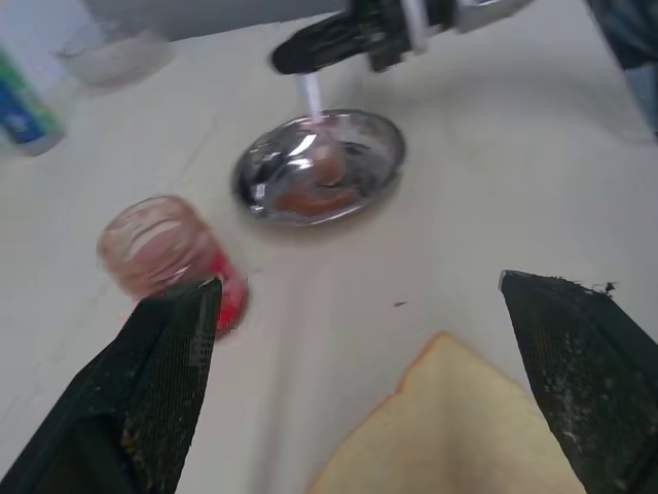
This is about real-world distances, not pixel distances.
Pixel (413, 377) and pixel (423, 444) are 1.3 in apart.
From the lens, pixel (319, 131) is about 13.9 in away.
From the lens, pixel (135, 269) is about 7.9 in away.
